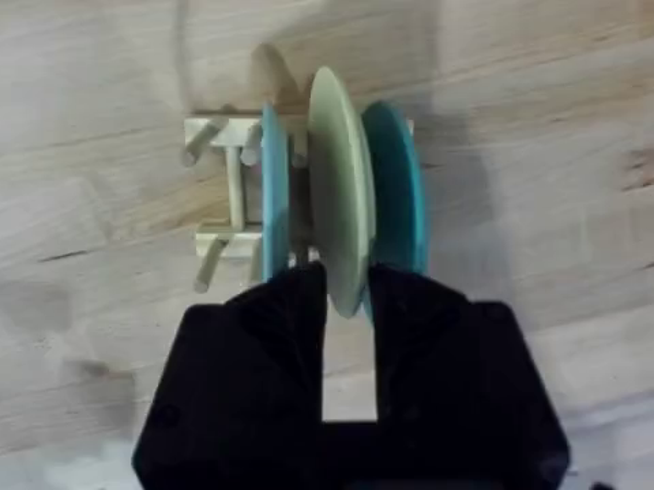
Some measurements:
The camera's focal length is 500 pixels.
1. What's the range from the camera to the teal plate at column 395, row 172? (Unit: centimetres)
20.6cm from the camera.
2. The point at column 116, row 434 is further than the small wooden dish rack at column 235, row 191 by how much? (Unit: centimetres)
I'd say 7.7cm.
3. Find the distance between the point at column 604, row 238 and the camera. (Unit: centimetres)
32.6cm.
4. How far off is the point at column 8, row 142 from whoever took this picture? (Unit: centimetres)
That's 28.9cm.
5. Find the depth of the point at column 72, row 449. (Unit: centimetres)
37.4cm, roughly.
6. depth from camera for the point at column 598, row 75
(Unit: centimetres)
It's about 28.5cm away.
7. Along the viewing direction, how far away is the point at column 487, row 230? (Unit: centimetres)
Its depth is about 32.0cm.
